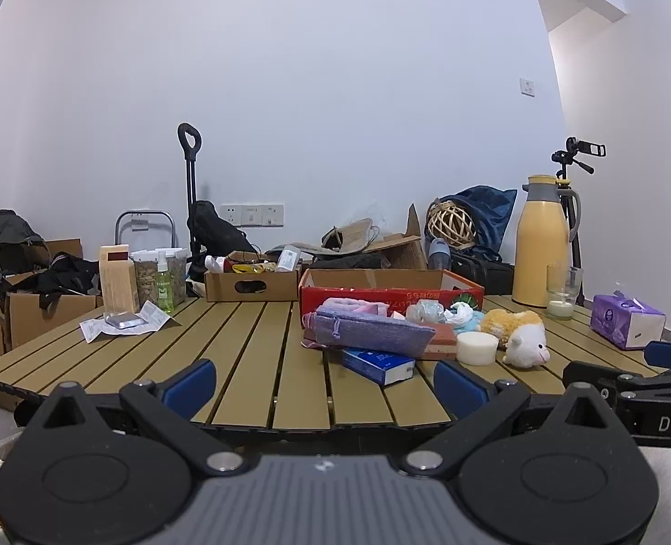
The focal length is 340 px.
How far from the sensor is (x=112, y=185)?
1247 millimetres

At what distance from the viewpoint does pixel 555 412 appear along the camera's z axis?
0.230ft

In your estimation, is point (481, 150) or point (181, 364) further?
point (481, 150)

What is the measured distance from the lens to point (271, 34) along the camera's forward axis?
3.972 ft

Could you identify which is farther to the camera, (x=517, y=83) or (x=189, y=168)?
(x=517, y=83)

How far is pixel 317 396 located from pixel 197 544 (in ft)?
1.07

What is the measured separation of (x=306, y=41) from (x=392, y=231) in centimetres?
91.1

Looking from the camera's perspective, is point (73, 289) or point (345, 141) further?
point (345, 141)

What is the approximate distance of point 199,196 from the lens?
1.30 m

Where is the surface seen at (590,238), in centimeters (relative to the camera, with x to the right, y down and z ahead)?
(185.9, -25.7, 197.9)

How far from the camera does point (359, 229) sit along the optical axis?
3.596 ft

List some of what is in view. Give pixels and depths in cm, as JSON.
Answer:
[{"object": "green spray bottle", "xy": [162, 284], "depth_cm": 64.9}, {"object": "slatted table", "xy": [246, 338], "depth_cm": 52.7}, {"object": "wooden block", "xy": [118, 276], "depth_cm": 60.4}]

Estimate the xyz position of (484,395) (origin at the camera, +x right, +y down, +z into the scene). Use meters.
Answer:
(0.049, 0.040, 0.099)

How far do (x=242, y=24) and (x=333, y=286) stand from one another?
1274 millimetres

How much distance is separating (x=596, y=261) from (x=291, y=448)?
2.51m

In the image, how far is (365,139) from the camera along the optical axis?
4.315ft

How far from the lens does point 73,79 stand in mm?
1125

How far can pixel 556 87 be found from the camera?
52.05 inches
